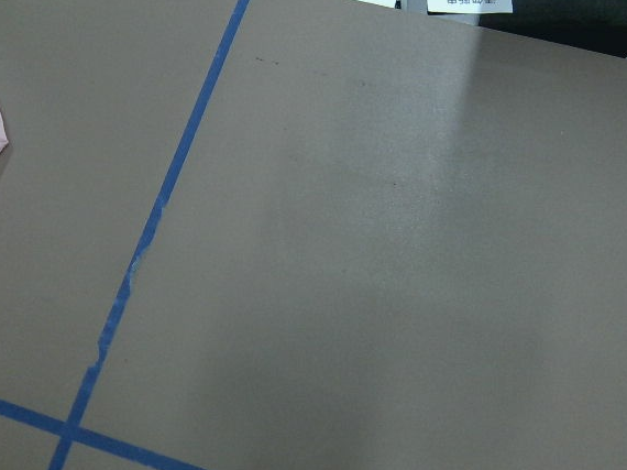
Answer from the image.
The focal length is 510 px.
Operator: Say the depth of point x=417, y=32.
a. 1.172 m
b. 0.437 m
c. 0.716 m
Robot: b.
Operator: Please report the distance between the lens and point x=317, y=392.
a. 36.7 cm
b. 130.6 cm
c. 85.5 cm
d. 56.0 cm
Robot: a.
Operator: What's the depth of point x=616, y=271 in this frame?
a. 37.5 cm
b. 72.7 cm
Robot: a.
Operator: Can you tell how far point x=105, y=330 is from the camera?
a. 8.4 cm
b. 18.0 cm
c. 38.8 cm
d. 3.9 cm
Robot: c.
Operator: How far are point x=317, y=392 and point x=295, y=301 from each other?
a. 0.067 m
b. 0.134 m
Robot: a.
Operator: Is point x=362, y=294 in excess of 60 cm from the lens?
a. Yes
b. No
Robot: b.
